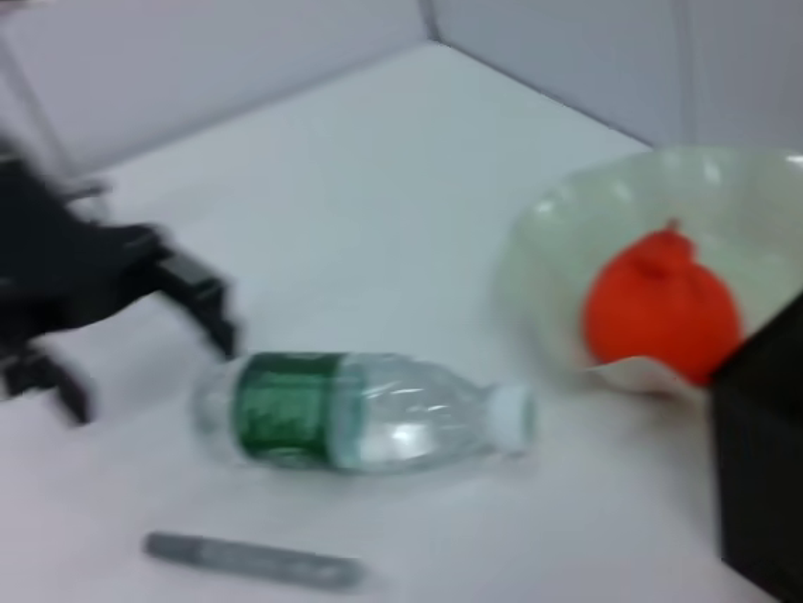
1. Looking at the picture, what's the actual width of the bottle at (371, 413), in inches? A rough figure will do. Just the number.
2
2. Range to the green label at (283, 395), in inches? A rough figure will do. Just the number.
17
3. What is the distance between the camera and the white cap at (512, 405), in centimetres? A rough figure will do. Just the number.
41
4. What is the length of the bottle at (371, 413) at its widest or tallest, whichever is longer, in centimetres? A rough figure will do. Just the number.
18
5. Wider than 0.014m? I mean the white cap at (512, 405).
yes
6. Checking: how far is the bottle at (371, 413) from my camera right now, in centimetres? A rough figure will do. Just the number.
42
